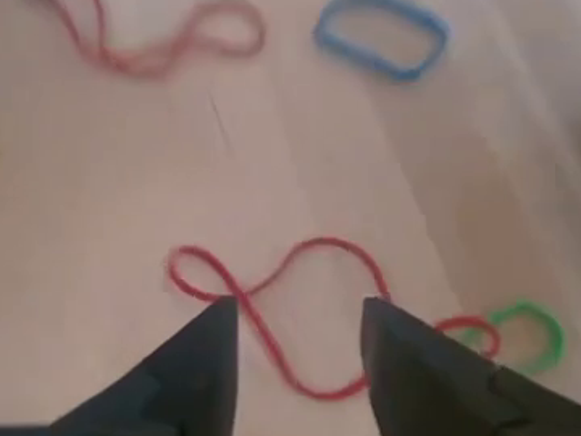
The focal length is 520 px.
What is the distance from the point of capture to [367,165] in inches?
9.31

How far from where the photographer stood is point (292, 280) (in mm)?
205

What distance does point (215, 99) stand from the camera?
0.759ft

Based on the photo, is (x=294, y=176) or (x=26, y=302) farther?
(x=294, y=176)

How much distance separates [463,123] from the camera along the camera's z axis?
26.0cm

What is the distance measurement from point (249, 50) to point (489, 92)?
0.398ft

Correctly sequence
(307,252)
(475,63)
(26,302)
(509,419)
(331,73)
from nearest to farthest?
(509,419) < (26,302) < (307,252) < (331,73) < (475,63)

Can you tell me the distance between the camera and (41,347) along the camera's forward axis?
6.75 inches

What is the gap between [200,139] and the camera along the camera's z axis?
8.70 inches

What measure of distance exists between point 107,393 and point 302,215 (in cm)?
15.8

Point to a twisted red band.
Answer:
[313,244]

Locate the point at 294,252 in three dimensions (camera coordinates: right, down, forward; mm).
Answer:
(1, 14, 210)

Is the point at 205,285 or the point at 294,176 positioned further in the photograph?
the point at 294,176

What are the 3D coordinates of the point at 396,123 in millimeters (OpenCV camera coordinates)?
(48, -43, 250)

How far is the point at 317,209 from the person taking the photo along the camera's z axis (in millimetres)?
221

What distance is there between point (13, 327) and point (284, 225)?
10.8 cm

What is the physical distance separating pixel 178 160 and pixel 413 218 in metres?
0.10

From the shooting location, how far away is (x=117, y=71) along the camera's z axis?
225 mm
